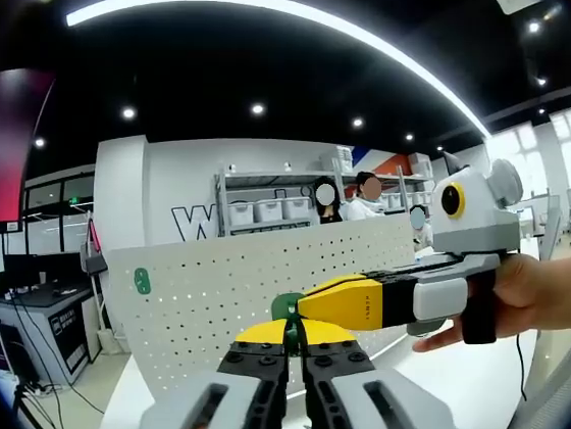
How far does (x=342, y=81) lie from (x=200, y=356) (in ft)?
10.12

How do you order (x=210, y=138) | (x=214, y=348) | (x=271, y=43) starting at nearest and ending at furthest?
(x=214, y=348) < (x=271, y=43) < (x=210, y=138)

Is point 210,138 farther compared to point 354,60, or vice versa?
point 210,138

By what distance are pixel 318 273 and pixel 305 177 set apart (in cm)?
243.1

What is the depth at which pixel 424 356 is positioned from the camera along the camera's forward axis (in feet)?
1.20

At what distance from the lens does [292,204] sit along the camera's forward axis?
8.071 ft

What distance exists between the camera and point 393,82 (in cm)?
240.1

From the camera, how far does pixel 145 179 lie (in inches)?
89.68

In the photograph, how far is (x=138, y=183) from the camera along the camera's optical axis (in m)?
2.09

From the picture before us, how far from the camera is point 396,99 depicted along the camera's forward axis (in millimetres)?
2770

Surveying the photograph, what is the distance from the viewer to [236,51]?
1810 millimetres

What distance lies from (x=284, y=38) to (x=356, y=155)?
104.55 inches

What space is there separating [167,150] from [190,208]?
2.907 ft

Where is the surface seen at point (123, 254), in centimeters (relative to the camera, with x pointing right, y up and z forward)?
(-26.7, -6.5, 27.7)

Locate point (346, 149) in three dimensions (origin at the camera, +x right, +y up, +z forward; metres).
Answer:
(0.902, 0.970, 3.033)

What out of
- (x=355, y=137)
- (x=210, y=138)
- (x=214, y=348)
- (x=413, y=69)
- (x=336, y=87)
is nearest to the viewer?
(x=214, y=348)

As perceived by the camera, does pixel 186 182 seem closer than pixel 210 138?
Yes

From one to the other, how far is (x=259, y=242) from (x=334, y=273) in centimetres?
17.0

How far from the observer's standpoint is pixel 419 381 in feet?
0.94

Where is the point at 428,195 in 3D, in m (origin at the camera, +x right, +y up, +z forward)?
(2.921, 0.400, 3.695)

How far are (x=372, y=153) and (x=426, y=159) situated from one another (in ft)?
5.47

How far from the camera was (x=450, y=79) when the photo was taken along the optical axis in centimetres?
200.5

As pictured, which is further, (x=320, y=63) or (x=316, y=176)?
(x=316, y=176)
